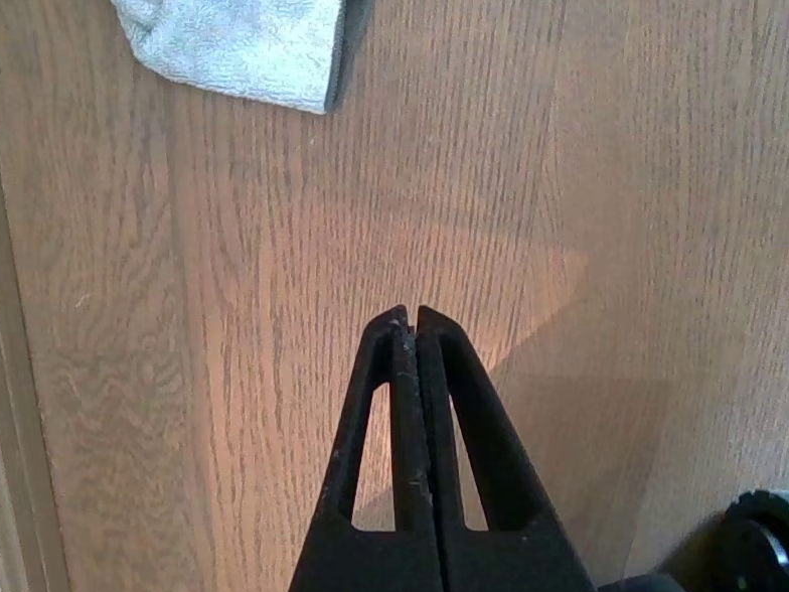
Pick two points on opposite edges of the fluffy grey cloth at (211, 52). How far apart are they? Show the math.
Actual span ≈ 12.8 cm
Edge pixels: (134, 52), (342, 52)
Span in pixels = 342 - 134 = 208 px
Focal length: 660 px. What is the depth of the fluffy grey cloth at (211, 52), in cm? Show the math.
Depth = focal length * actual span / span in pixels = 660 * 12.8 / 208 = 40.6 cm
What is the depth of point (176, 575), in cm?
59.8
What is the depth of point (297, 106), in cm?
42.3
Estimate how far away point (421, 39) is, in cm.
41.7
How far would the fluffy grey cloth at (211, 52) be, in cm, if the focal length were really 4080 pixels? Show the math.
Depth = focal length * actual span / span in pixels = 4080 * 12.8 / 208 = 251.1 cm
